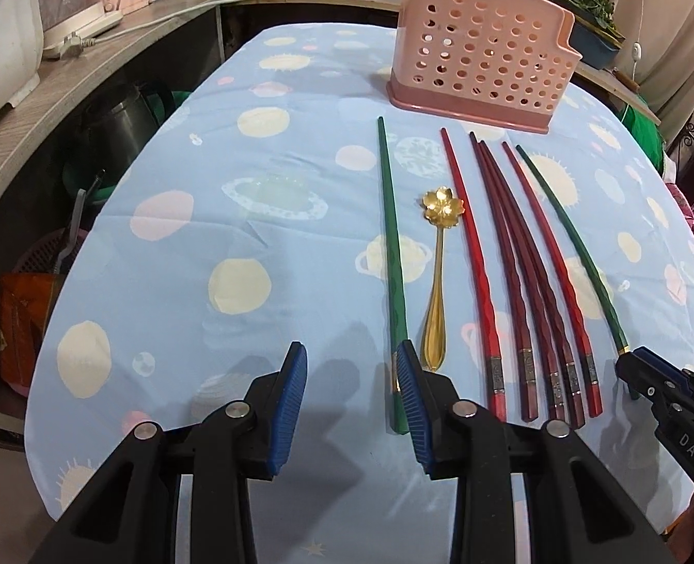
lens-to-table @ (195, 251) distance (centimeters): 17.3
point (114, 61) camera depth (centimeters): 20.4
the gold flower spoon @ (440, 262) depth from viewpoint (centimeters): 18.2
